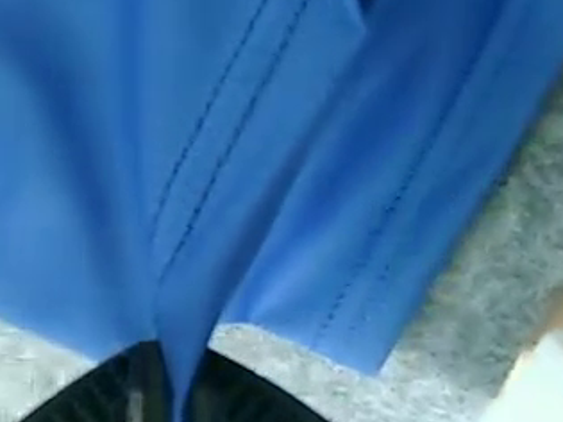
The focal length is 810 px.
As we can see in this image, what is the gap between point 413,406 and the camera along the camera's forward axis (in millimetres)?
203

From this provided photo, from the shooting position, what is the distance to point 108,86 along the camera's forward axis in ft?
0.541

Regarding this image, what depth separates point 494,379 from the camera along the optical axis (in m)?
0.198

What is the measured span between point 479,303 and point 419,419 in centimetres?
3.5

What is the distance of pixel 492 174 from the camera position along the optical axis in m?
0.174

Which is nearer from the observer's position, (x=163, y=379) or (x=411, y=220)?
(x=163, y=379)

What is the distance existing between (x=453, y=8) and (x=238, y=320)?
3.25 inches

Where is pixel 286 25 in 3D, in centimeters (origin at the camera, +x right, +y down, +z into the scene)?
(0.1, -3.5, 15.6)

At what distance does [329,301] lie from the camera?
0.606ft

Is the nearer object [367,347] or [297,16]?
[297,16]

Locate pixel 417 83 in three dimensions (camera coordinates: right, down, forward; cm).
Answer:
(2.8, -2.6, 17.0)

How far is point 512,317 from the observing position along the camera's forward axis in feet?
0.626

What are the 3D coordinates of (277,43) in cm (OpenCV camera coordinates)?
(-0.1, -3.2, 15.7)

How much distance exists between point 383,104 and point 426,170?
0.67 inches

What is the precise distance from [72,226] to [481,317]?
0.096 meters

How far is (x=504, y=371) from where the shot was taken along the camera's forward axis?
0.645ft

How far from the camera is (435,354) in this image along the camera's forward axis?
19.7 cm

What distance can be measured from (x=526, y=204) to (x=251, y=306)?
65 mm

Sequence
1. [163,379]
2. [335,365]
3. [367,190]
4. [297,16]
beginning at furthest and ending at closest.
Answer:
1. [335,365]
2. [367,190]
3. [297,16]
4. [163,379]

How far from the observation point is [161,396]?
0.402 ft

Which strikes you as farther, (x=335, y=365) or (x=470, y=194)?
(x=335, y=365)

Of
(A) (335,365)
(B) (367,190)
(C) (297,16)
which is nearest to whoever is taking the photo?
(C) (297,16)

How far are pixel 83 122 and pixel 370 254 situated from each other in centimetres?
6.9
